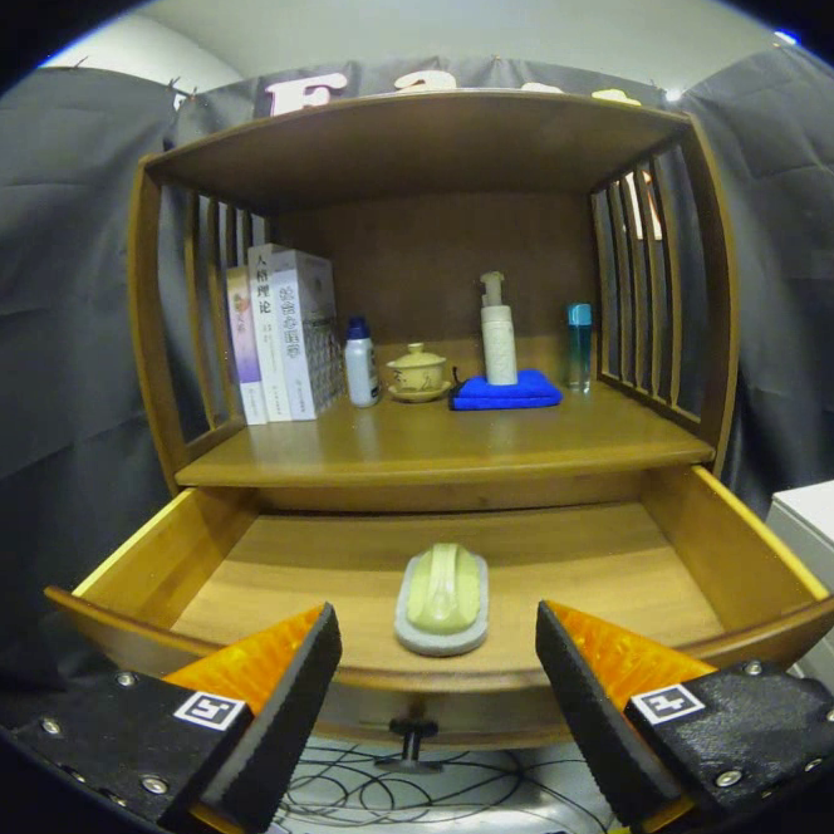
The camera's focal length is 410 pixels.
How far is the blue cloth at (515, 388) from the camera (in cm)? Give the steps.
True span ~ 12.9 cm
Edge pixels: (455, 392), (554, 386)
Span in pixels = sqrt((554 - 455)**2 + (392 - 386)**2) = 99 px
Distance = focal length * true span / span in pixels = 410 * 12.9 / 99 = 53.4 cm
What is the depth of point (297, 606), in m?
0.337
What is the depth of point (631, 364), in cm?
52.5
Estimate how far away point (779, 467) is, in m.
0.833
